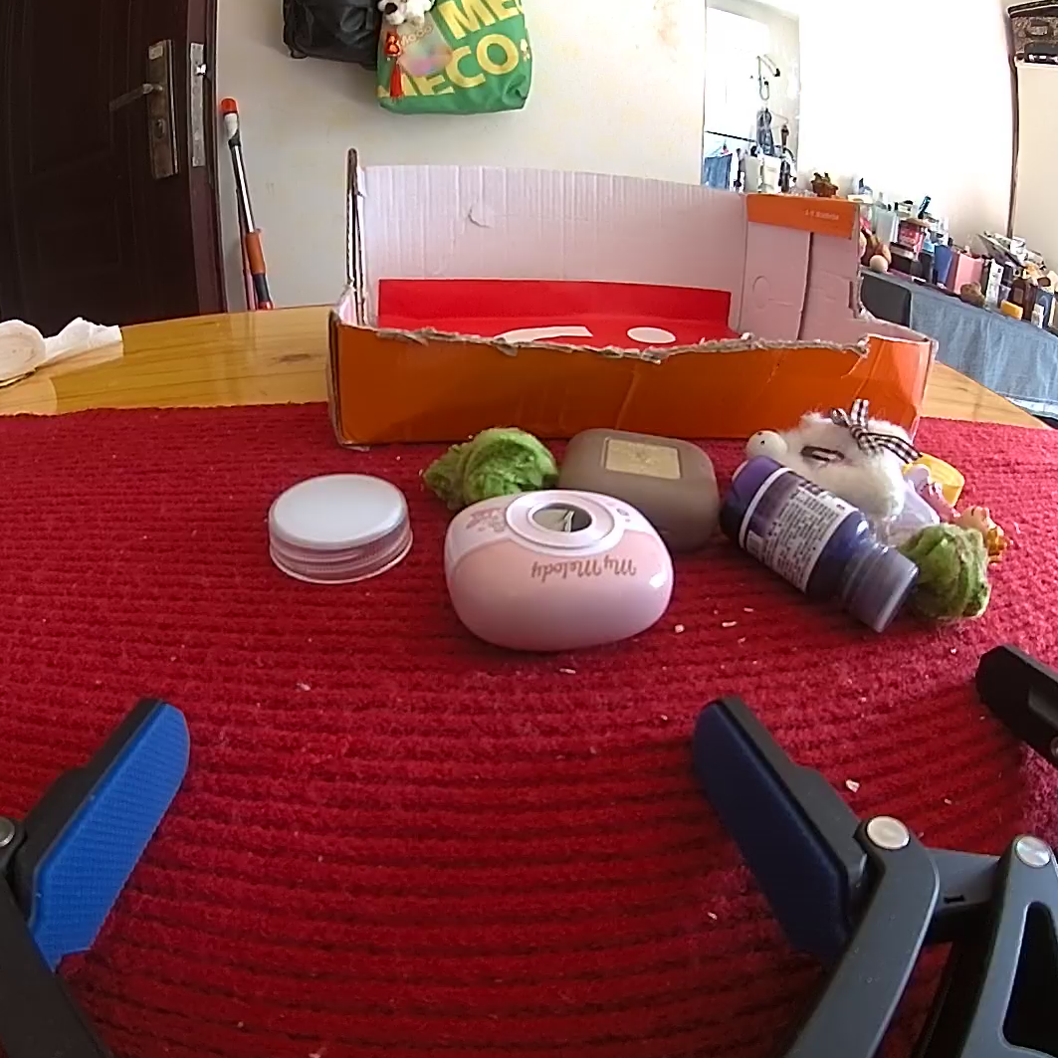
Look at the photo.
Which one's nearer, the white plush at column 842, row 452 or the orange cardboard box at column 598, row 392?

The white plush.

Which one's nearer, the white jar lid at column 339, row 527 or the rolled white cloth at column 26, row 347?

The white jar lid.

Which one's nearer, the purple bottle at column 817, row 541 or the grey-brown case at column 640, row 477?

The purple bottle.

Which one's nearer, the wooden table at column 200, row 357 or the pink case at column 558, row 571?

The pink case.

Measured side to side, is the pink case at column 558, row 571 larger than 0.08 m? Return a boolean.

False

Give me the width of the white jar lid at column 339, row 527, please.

Approximately 0.038 m.

